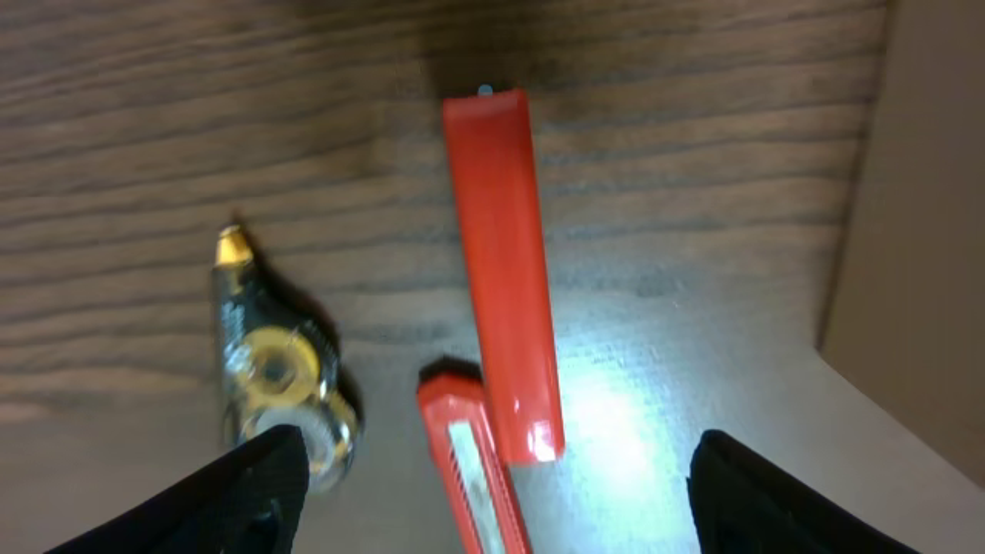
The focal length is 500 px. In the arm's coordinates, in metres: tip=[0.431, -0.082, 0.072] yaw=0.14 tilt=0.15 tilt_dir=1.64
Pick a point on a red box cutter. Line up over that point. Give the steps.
Red box cutter: pixel (494, 423)
Where the gripper would land: (491, 357)
Offset right in the image ≈ 0.001 m
Offset up in the image ≈ -0.021 m
Image right, in the arm's axes = (cos(yaw), sin(yaw)) = (cos(0.14), sin(0.14)) = (0.990, 0.140)
Image up, in the arm's axes = (-sin(yaw), cos(yaw)) = (-0.140, 0.990)
Move = offset right × image right + offset up × image up = 0.001 × (0.990, 0.140) + (-0.021) × (-0.140, 0.990) = (0.004, -0.021) m
New position = tip + move = (0.431, -0.082) + (0.004, -0.021) = (0.435, -0.103) m
Distance to move = √(0.004² + (-0.021)²) = 0.021 m
Lined up before moving (within 0.02 m)? 0.021 ≥ 0.02, so no
